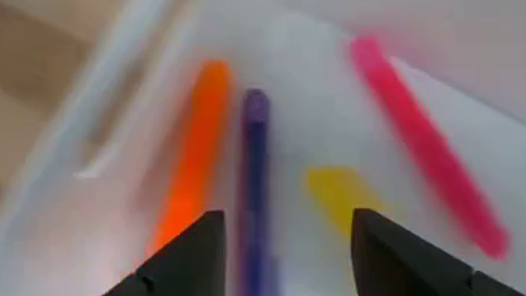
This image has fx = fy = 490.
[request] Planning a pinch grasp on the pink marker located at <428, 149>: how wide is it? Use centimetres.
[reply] 1.4
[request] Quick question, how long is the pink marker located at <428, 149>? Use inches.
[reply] 3.7
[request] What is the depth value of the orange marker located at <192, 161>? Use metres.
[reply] 0.160
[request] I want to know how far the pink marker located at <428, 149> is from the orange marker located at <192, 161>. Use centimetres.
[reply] 8.4
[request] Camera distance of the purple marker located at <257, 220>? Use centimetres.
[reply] 16.2
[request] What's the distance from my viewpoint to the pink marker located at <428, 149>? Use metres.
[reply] 0.173
